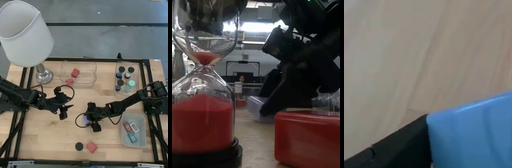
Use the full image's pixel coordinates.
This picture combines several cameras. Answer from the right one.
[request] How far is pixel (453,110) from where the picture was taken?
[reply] Somewhere near 3.9in.
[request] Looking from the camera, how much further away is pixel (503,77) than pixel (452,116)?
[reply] 1.3in, approximately.
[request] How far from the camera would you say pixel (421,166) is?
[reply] The depth is 3.6in.
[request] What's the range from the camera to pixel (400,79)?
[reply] Pixel (400,79) sits about 5.6in away.
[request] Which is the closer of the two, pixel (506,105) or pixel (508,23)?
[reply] Closer: pixel (506,105)
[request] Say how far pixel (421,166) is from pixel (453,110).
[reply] About 0.9in, straight-line.
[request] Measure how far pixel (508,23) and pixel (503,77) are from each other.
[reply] I'd say 1.4in.
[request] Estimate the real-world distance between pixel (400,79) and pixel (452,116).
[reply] 2.1in or so.
